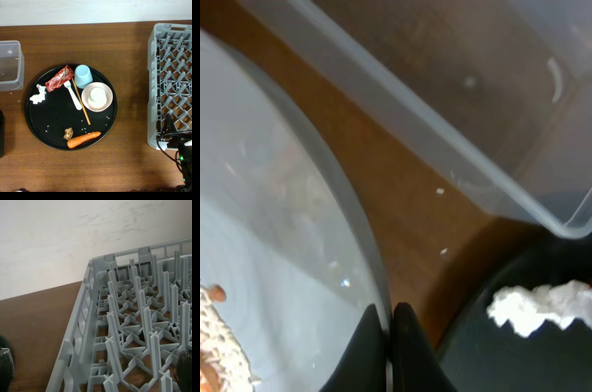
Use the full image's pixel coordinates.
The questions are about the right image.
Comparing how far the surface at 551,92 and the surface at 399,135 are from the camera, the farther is the surface at 551,92.
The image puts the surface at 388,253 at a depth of 28.3cm.
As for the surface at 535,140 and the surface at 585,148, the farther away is the surface at 535,140.
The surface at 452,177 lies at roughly 28.5cm from the camera.
